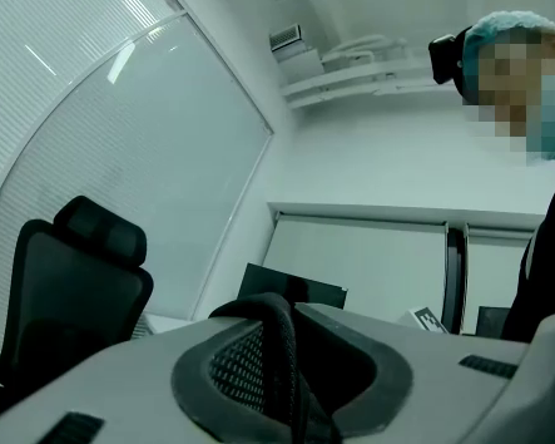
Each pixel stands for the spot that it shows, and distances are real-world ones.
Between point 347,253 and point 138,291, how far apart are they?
48.57 inches

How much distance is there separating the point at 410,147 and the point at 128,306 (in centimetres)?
199.1

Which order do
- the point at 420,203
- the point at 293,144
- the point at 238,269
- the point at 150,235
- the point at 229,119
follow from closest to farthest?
the point at 150,235 → the point at 420,203 → the point at 229,119 → the point at 238,269 → the point at 293,144

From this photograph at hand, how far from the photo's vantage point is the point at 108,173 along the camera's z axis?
696 millimetres

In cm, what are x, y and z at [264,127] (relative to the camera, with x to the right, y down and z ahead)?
(-11.5, -84.0, 156.8)

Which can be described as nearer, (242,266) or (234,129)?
(234,129)

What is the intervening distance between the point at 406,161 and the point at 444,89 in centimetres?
77.6

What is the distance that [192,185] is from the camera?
1.086m

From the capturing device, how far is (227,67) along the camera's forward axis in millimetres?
1144

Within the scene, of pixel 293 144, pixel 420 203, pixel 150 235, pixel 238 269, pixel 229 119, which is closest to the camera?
pixel 150 235

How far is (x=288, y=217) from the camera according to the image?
1.688m

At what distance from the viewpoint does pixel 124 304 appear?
605 mm

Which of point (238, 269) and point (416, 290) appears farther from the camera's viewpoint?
point (238, 269)

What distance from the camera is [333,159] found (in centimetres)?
155.4

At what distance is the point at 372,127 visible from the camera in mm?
1523

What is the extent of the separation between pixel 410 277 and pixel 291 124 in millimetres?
1771

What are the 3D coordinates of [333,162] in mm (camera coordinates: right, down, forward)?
(484, -512, 1542)

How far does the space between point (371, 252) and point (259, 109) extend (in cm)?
144.4

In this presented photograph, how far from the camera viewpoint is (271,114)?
62.92 inches

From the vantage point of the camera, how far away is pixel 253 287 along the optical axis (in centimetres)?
110.7

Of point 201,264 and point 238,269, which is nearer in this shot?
point 201,264

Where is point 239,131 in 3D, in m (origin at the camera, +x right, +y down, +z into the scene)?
(-0.290, -0.692, 1.344)

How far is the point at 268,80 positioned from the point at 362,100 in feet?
3.527
